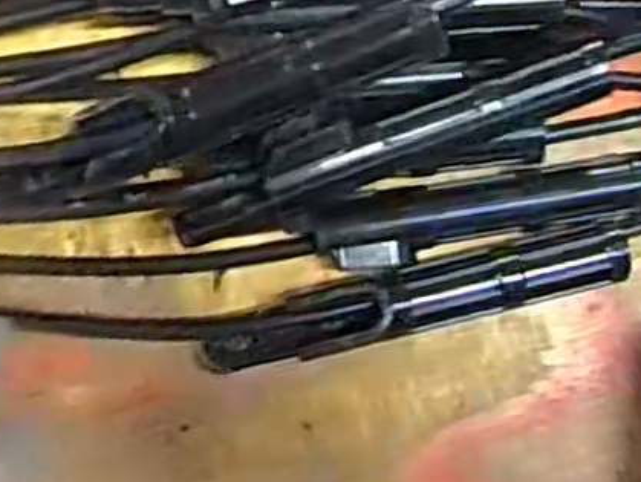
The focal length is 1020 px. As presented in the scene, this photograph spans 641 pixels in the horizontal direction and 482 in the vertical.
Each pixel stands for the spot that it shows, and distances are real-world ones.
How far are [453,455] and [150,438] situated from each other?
0.137 m

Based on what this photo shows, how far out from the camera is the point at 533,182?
454mm

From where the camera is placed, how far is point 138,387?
46.0cm

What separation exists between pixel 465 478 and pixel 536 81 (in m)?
0.180

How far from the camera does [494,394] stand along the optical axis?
46.6cm

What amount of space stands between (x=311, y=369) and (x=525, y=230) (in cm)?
11.6

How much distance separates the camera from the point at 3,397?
0.453 m

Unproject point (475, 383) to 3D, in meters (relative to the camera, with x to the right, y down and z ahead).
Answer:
(0.072, 0.066, 0.467)

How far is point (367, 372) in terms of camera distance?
0.464 m

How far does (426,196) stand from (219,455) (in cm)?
14.9

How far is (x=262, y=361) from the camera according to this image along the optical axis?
17.87 inches

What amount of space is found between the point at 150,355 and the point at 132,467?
0.165ft

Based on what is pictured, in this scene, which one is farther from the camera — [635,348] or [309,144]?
[635,348]

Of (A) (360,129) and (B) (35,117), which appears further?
(B) (35,117)

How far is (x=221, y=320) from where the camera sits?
17.75 inches

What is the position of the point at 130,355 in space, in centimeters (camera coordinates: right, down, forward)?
(-8.3, 5.1, 46.0)

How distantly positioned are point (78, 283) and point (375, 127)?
152 millimetres

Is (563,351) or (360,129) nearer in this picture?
(360,129)

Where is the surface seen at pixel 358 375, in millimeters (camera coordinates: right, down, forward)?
(17, 61, 463)

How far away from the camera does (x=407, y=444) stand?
1.510 feet

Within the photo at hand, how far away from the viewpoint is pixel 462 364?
46.8 centimetres
